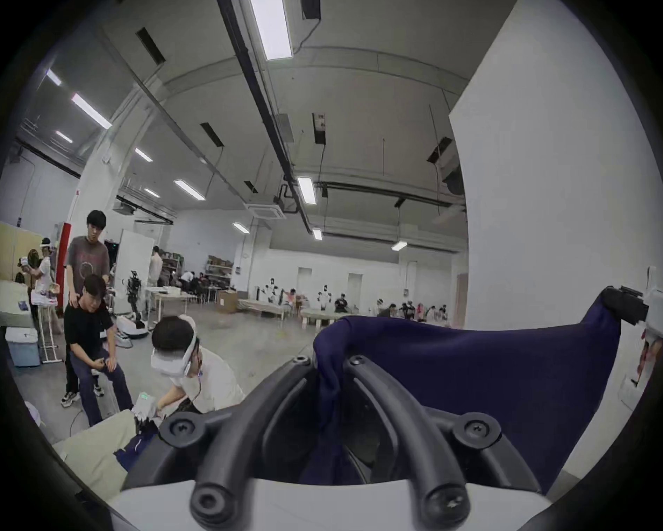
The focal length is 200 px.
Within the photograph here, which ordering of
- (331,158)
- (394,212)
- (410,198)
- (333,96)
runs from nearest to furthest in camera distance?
(333,96) → (410,198) → (331,158) → (394,212)

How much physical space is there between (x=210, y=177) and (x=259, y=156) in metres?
2.82

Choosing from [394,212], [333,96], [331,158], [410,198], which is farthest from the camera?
[394,212]

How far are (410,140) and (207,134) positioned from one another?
19.252 feet

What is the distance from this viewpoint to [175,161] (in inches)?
213.20

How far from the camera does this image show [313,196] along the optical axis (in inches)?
174.16

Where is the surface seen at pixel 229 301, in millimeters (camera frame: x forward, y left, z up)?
(6657, 3741, -1311)

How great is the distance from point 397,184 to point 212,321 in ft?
24.43

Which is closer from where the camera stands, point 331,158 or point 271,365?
point 271,365

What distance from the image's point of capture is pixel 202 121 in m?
3.81

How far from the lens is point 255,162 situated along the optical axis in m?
6.05

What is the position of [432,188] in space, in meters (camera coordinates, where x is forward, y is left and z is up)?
(6.248, -3.615, 2.776)

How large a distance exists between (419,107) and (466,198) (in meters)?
3.73

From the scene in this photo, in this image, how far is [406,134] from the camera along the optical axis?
13.655 feet

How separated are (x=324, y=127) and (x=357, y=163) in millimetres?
1724

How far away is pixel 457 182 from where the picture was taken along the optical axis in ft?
8.70

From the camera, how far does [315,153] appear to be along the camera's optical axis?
5.46m

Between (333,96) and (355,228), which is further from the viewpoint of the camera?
(355,228)

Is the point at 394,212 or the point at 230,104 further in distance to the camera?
the point at 394,212

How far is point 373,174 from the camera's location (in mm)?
6182

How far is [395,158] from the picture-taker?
17.079ft

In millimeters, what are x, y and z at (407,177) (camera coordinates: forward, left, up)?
(5961, -2547, 2950)

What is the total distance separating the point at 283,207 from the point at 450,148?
196.84 inches
